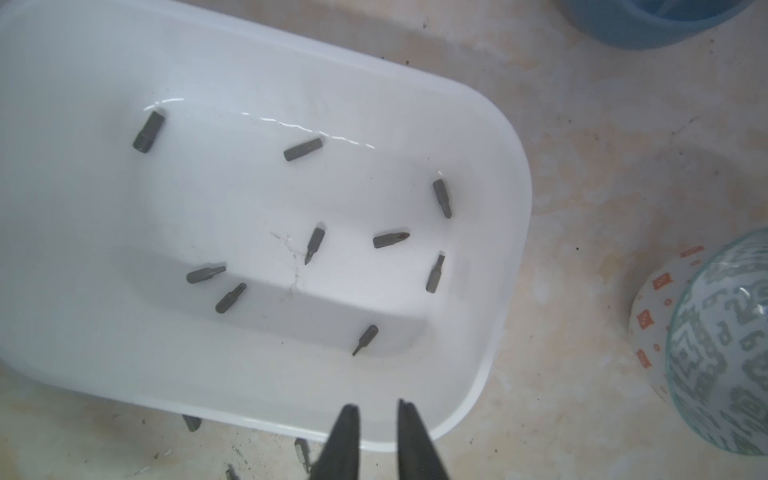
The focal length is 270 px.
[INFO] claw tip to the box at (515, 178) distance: 0.11m
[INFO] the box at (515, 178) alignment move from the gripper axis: 0.06m to the right, 0.06m up
